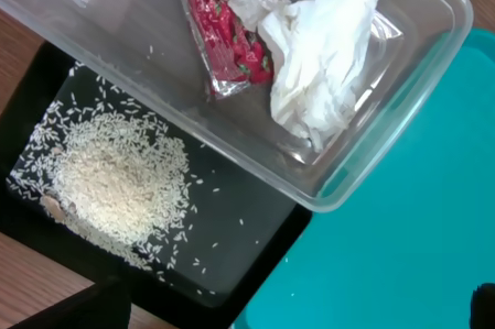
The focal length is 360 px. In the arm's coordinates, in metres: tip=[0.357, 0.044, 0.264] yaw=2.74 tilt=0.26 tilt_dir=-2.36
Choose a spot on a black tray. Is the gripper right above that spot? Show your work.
Black tray: at (246, 258)
Going straight down, the gripper lands at: (274, 148)
Offset right in the image ~ -0.031 m
Offset up in the image ~ -0.121 m
Image right, in the arm's axes = (cos(yaw), sin(yaw)) = (cos(2.74), sin(2.74)) = (-0.920, 0.391)
Image up, in the arm's axes = (-sin(yaw), cos(yaw)) = (-0.391, -0.920)
Move = offset right * image right + offset up * image up = -0.031 * (-0.920, 0.391) + (-0.121) * (-0.391, -0.920) = (0.076, 0.099) m
Target = tip + move = (0.357, 0.044) + (0.076, 0.099) = (0.433, 0.143) m
Length of the move = sqrt(0.076**2 + 0.099**2) = 0.125 m
Lined up (within 0.02 m)? 0.125 >= 0.02, so no
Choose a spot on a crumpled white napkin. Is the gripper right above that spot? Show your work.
Crumpled white napkin: at (318, 65)
Going straight down, the gripper lands at: (274, 148)
Offset right in the image ~ 0.036 m
Offset up in the image ~ 0.076 m
Image right, in the arm's axes = (cos(yaw), sin(yaw)) = (cos(2.74), sin(2.74)) = (-0.920, 0.391)
Image up, in the arm's axes = (-sin(yaw), cos(yaw)) = (-0.391, -0.920)
Move = offset right * image right + offset up * image up = 0.036 * (-0.920, 0.391) + 0.076 * (-0.391, -0.920) = (-0.063, -0.056) m
Target = tip + move = (0.357, 0.044) + (-0.063, -0.056) = (0.294, -0.012) m
Length of the move = sqrt((-0.063)**2 + (-0.056)**2) = 0.084 m
Lined up (within 0.02 m)? 0.084 >= 0.02, so no
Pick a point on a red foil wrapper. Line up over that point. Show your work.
Red foil wrapper: at (225, 32)
Going straight down, the gripper lands at: (274, 148)
Offset right in the image ~ -0.041 m
Offset up in the image ~ 0.103 m
Image right, in the arm's axes = (cos(yaw), sin(yaw)) = (cos(2.74), sin(2.74)) = (-0.920, 0.391)
Image up, in the arm's axes = (-sin(yaw), cos(yaw)) = (-0.391, -0.920)
Move = offset right * image right + offset up * image up = -0.041 * (-0.920, 0.391) + 0.103 * (-0.391, -0.920) = (-0.003, -0.111) m
Target = tip + move = (0.357, 0.044) + (-0.003, -0.111) = (0.354, -0.067) m
Length of the move = sqrt((-0.003)**2 + (-0.111)**2) = 0.111 m
Lined up to begin with (within 0.02 m)? 0.111 >= 0.02, so no
